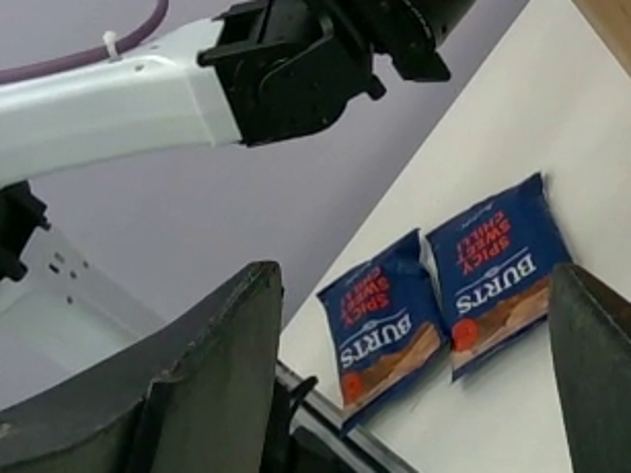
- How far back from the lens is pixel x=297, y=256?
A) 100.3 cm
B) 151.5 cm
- A
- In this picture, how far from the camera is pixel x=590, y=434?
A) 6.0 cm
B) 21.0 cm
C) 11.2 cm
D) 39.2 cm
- C
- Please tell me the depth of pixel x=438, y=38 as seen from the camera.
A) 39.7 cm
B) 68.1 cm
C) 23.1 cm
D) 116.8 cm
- A
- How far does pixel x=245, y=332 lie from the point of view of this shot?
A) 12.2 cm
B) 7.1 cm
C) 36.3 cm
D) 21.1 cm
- A
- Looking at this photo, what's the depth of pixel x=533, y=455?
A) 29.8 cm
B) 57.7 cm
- B
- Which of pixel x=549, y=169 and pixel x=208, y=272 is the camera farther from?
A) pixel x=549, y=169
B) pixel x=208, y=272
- B
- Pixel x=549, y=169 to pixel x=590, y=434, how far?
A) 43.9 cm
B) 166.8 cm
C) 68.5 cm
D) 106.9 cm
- C
